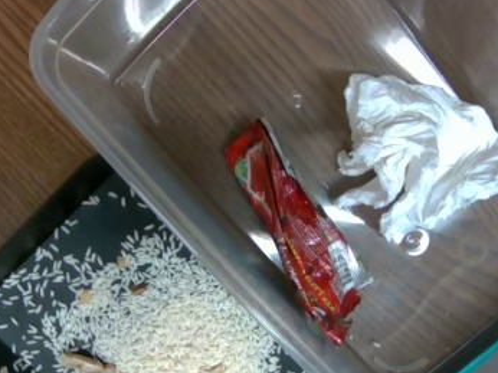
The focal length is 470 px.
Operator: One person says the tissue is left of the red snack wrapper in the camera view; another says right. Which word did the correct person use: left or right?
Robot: Right
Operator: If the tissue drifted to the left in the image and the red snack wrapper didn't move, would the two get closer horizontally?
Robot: Yes
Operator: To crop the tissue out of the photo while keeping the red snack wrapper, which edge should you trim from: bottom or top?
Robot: Top
